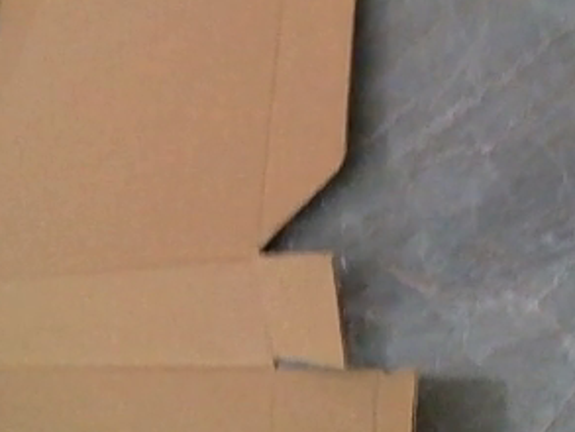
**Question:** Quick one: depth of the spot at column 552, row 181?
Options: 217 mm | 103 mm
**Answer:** 217 mm

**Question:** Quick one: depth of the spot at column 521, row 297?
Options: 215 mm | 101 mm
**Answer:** 215 mm

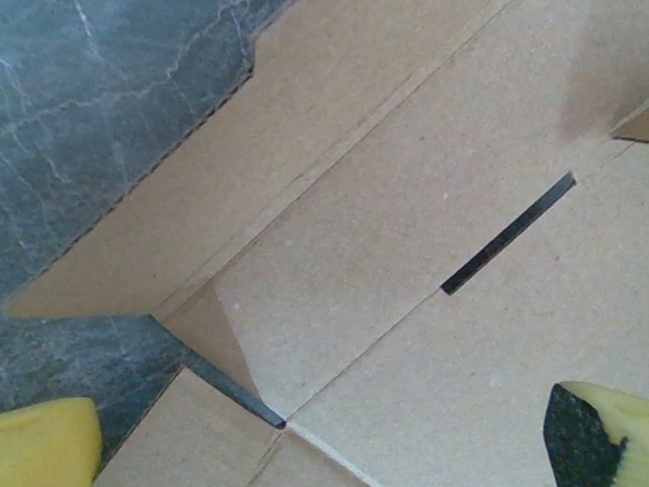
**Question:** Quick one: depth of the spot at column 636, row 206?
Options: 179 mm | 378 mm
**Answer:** 179 mm

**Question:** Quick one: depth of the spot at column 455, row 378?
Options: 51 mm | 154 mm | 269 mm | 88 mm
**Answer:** 154 mm

